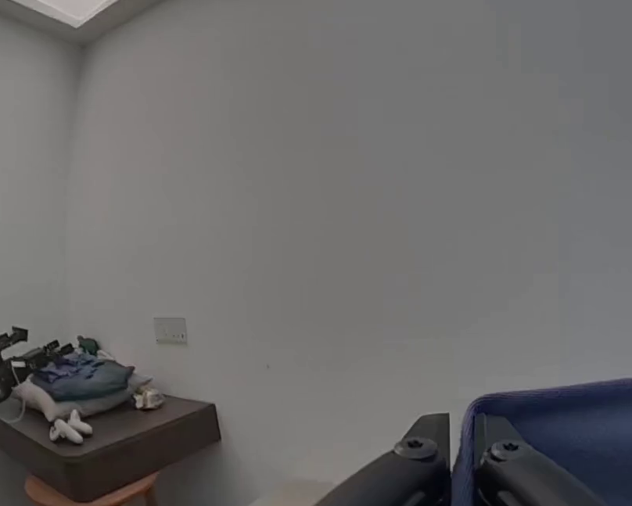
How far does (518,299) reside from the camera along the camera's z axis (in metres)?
0.995

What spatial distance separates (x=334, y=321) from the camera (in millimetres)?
1254

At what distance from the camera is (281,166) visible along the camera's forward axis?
1.349 meters

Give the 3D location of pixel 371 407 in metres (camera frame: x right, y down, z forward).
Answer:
(0.138, 0.430, 1.199)

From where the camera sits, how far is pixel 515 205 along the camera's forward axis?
3.278ft

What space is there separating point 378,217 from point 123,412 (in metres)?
1.063

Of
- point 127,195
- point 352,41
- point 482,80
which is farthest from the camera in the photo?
point 127,195

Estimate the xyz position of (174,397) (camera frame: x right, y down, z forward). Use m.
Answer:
(-0.541, 0.520, 1.577)

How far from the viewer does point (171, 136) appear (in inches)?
63.81

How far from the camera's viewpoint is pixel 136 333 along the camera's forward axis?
171.8 cm

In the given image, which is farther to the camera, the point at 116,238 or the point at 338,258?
the point at 116,238

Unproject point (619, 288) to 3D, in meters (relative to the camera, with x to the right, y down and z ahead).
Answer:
(0.699, 0.094, 0.867)

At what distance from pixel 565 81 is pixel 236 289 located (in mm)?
1142

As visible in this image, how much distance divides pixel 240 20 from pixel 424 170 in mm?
919

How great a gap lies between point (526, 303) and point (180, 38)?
1593 mm

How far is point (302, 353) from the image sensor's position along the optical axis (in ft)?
4.301

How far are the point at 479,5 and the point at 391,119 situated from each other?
1.343ft

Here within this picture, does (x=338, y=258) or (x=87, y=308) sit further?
(x=87, y=308)

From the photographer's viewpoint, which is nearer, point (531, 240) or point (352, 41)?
point (531, 240)

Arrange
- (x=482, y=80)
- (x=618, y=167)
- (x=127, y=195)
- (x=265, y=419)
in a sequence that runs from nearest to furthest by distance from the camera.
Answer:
(x=618, y=167) → (x=482, y=80) → (x=265, y=419) → (x=127, y=195)

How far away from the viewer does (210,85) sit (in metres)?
1.529

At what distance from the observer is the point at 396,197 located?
3.805 feet

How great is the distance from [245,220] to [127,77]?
99.9 centimetres
